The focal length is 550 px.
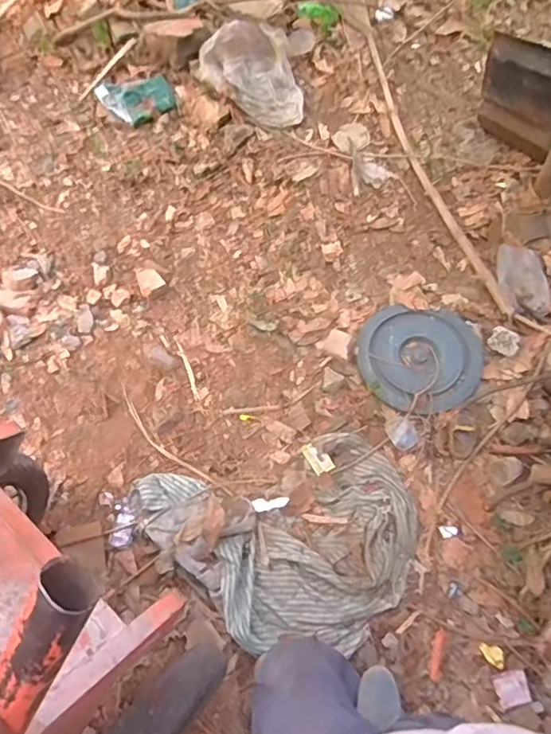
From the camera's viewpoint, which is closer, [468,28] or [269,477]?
[269,477]

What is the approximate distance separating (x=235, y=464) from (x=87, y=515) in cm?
41.7

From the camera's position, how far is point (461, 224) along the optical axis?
185.4 centimetres

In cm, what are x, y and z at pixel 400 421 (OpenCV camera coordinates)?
(35.9, 15.6, 156.3)

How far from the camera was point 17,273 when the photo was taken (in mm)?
1764

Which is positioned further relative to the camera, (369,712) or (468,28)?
(468,28)

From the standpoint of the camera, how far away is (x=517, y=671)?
1.259 metres

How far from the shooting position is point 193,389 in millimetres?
1631

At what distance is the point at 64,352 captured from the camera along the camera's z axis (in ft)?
5.431

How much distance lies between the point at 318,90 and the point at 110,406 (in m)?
1.444

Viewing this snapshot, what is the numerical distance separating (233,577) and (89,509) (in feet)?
1.444

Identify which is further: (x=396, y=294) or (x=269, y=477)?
(x=396, y=294)

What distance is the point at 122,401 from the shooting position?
1.614 meters

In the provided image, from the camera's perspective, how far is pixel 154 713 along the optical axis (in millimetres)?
867

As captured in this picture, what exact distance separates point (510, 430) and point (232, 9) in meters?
1.839

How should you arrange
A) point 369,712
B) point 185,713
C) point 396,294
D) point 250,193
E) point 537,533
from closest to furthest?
point 185,713
point 369,712
point 537,533
point 396,294
point 250,193

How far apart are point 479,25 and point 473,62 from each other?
229mm

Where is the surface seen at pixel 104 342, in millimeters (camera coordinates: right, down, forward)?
(-527, -75, 1683)

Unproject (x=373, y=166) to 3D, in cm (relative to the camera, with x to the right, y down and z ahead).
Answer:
(34.6, -71.0, 193.4)

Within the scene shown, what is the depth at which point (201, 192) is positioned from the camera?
1.920 m

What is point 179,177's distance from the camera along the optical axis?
1935 mm

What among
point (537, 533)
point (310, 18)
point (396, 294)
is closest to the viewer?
point (537, 533)

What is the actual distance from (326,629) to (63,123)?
6.248 feet
